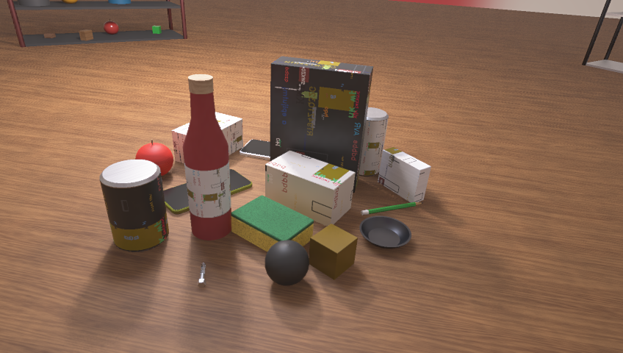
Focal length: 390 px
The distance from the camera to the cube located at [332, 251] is 0.502 m.
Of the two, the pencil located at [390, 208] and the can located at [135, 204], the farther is the pencil.
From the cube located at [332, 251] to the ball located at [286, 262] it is 0.063 m.
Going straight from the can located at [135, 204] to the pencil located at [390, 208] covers 0.396 m.
